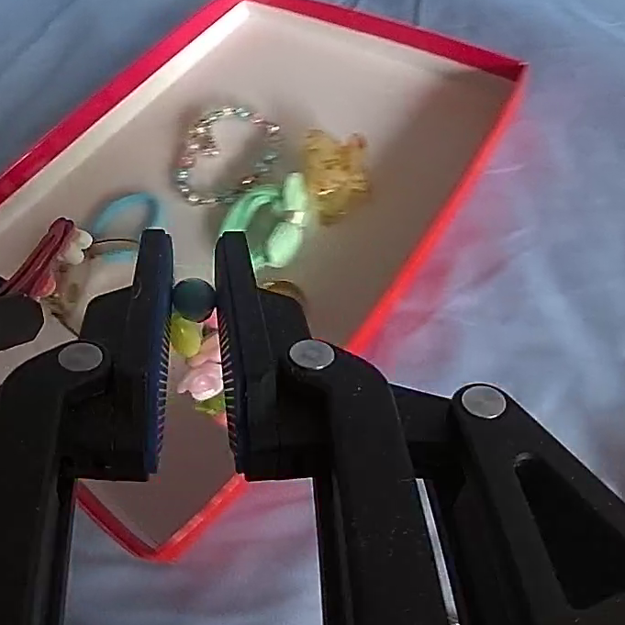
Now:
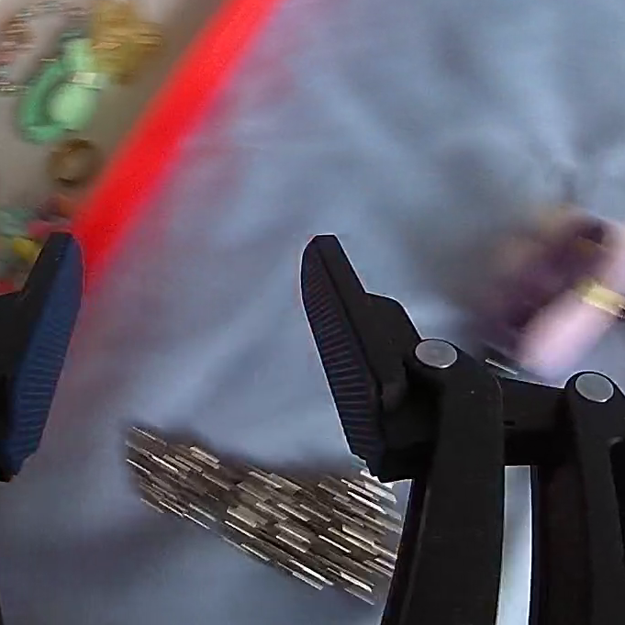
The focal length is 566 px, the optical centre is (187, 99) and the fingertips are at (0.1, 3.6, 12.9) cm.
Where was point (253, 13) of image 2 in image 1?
[472, 182]
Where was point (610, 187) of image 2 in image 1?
out of view
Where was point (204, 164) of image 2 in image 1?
[418, 331]
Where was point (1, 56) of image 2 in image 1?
[186, 158]
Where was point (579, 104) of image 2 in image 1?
out of view
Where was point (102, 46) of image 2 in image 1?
[321, 189]
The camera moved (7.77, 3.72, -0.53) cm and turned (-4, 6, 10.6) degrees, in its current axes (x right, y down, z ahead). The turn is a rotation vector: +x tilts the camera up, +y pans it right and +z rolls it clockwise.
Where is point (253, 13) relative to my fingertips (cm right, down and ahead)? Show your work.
Same point in image 1: (472, 182)
Lens distortion: too large to triangulate
Depth ≈ 24.9 cm
Right of the camera = (x − centre x) × depth / focal length = (253 − 187) × 24.9 / 566 = 2.9 cm
Down from the camera = (y − centre y) × depth / focal length = (13 − 99) × 24.9 / 566 = -3.8 cm
Offset = (right, down, depth) − fingertips = (2.9, -3.8, 24.9) − (0.1, 3.6, 12.9) = (2.8, -7.4, 12.0) cm
If I closed now, would that point be between the fingertips? no
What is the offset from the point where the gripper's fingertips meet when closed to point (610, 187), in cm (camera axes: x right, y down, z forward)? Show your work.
Same point in image 1: out of view, so can't triangulate
Depth ≈ 14.0 cm
Right of the camera ≈ 13.3 cm
Down from the camera ≈ 2.8 cm
Offset = (right, down, depth) − fingertips = (13.3, 2.8, 14.0) − (0.1, 3.6, 12.9) = (13.2, -0.8, 1.1) cm
If I closed now, would that point be between the fingertips? no
